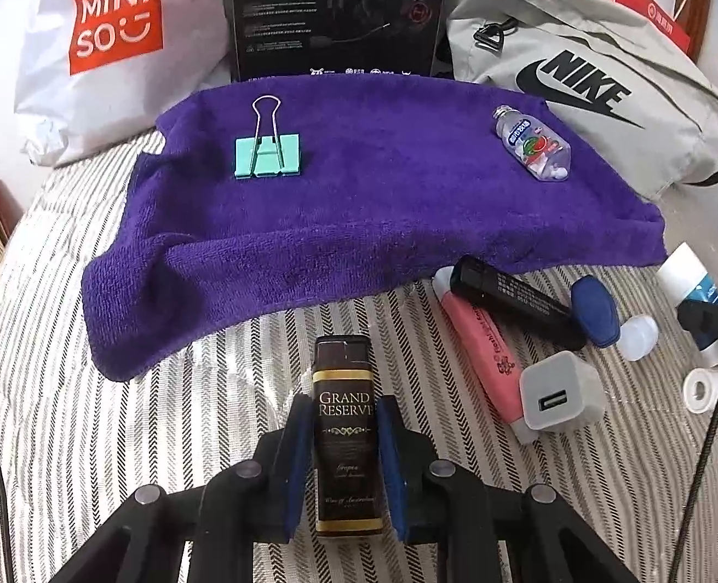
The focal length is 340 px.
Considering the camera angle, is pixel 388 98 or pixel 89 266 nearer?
pixel 89 266

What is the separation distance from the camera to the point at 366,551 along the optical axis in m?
0.091

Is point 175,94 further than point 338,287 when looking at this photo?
Yes

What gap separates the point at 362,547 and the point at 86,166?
36.8 centimetres

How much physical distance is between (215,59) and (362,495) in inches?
14.37

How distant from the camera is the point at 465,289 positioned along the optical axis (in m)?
0.139

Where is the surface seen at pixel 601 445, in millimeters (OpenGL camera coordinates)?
(117, -69, -116)

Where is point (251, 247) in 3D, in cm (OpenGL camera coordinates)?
(-4.0, 1.7, -12.1)

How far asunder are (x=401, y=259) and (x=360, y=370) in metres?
0.050

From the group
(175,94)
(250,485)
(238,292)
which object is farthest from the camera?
(175,94)

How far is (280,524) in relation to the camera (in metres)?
0.057

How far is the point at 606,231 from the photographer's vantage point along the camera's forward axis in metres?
0.156

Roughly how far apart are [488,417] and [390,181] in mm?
149

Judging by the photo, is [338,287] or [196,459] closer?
[196,459]

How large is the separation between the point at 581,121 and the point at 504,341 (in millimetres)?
290

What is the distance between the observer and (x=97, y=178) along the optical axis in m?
0.214

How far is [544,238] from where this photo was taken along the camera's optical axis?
0.150m

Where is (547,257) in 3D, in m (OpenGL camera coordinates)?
(0.105, 0.021, -0.166)

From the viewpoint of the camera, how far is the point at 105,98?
7.61 inches

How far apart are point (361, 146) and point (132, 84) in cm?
20.8

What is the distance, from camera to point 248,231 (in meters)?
0.170

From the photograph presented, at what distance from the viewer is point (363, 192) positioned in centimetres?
19.6

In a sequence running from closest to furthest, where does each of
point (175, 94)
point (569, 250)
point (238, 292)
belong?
point (238, 292)
point (569, 250)
point (175, 94)
